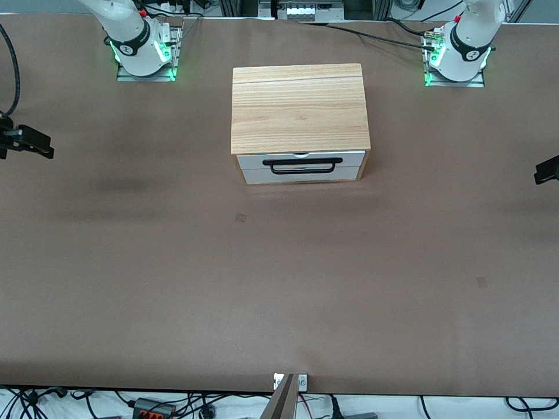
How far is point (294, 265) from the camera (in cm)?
106.6
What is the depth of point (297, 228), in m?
1.102
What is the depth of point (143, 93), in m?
1.250
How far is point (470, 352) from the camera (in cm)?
98.6
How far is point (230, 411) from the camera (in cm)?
95.1
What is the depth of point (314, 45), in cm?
130.3
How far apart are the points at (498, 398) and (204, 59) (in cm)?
132.9
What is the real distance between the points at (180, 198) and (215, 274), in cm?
25.6
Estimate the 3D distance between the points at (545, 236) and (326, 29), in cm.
95.7
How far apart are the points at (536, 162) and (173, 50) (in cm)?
123.4
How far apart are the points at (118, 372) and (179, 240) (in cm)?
36.8
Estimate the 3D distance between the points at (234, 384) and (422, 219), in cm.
68.5
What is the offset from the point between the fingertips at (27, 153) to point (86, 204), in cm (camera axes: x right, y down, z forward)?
-10.8, 9.2, 39.7
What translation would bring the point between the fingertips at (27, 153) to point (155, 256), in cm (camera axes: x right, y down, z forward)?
11.5, 23.9, 34.6
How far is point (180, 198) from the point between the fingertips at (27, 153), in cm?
44.3
